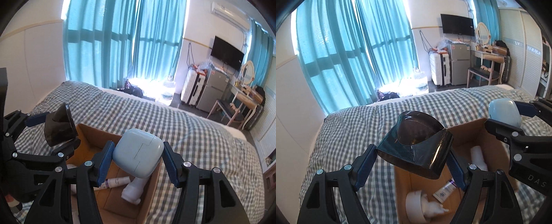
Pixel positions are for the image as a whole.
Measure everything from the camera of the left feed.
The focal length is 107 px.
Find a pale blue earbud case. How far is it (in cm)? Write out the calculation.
Pixel: (139, 152)
Opposite edges: (119, 140), (158, 164)
Apparent size = sqrt((158 - 119)^2 + (164 - 140)^2) = 46 px
Actual size ≈ 4.6 cm
Distance from the camera = focal length * actual size / apparent size = 107 * 4.6 / 46 = 10.7 cm
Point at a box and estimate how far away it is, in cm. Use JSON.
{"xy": [96, 136], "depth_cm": 25.5}
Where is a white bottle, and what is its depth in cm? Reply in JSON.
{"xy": [133, 188], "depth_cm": 20.5}
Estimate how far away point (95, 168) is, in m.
0.070
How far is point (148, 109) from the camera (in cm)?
45.6
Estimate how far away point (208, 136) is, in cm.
28.7
